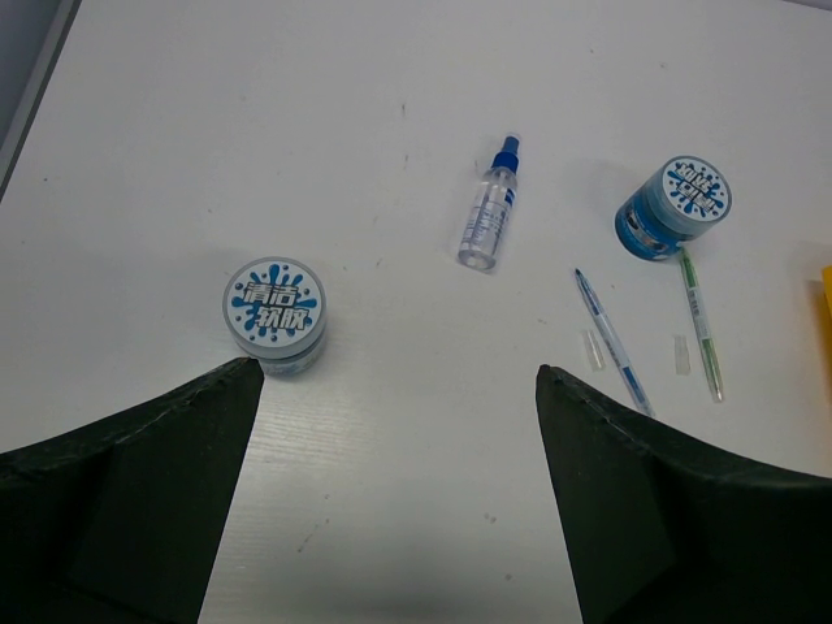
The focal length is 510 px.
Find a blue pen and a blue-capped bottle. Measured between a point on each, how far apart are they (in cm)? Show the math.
Blue pen: pixel (602, 321), depth ≈ 43.0 cm
Blue-capped bottle: pixel (486, 226), depth ≈ 41.1 cm
Gap across the image ≈ 12.6 cm
Depth gap = 43.0 − 41.1 = 1.9 cm
Total distance = √(gap across the image² + depth gap²) = √(12.6² + 1.9²) = 12.7 cm
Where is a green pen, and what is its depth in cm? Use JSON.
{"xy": [689, 273], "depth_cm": 45.8}
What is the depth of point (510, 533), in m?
0.365
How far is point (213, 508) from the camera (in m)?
0.120
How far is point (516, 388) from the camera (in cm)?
40.1
